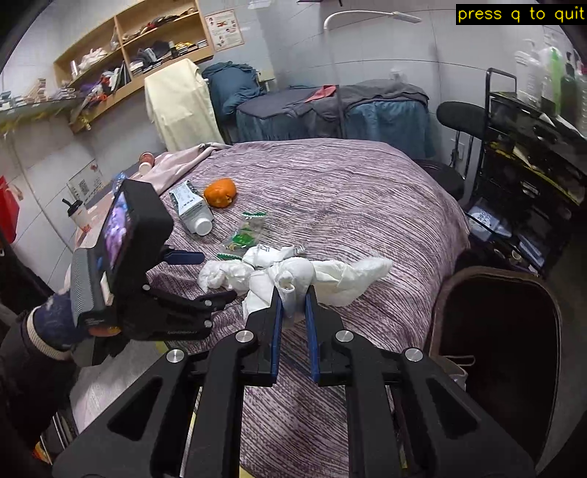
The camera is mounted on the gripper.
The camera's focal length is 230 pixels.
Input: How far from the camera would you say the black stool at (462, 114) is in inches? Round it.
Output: 24 inches.
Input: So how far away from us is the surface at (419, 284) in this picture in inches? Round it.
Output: 7 inches.
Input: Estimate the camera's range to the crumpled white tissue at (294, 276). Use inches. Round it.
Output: 5 inches.
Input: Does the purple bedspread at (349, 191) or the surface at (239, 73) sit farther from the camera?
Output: The surface at (239, 73).
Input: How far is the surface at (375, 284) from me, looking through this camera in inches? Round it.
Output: 7 inches.
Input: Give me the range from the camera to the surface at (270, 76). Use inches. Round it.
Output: 91 inches.
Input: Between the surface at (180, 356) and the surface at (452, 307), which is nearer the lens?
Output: The surface at (180, 356).
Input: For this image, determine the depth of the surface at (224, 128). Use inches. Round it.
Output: 78 inches.
